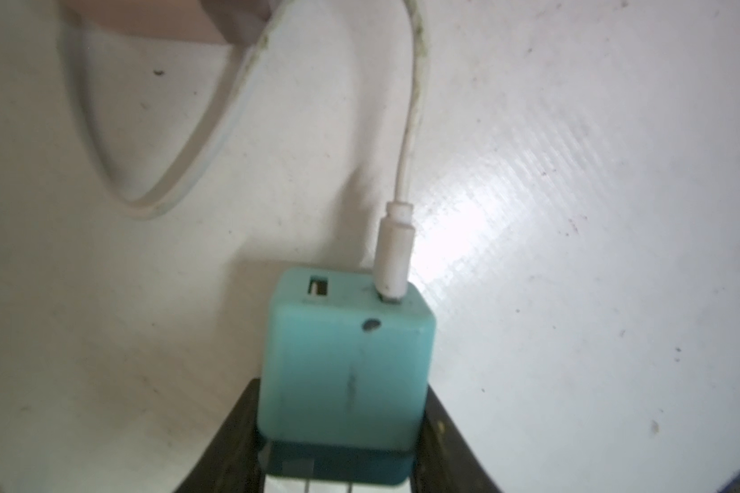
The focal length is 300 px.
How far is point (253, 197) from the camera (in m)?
0.087
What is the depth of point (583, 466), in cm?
11.6
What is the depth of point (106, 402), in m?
0.094
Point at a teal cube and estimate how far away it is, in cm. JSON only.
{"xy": [348, 361], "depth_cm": 7.3}
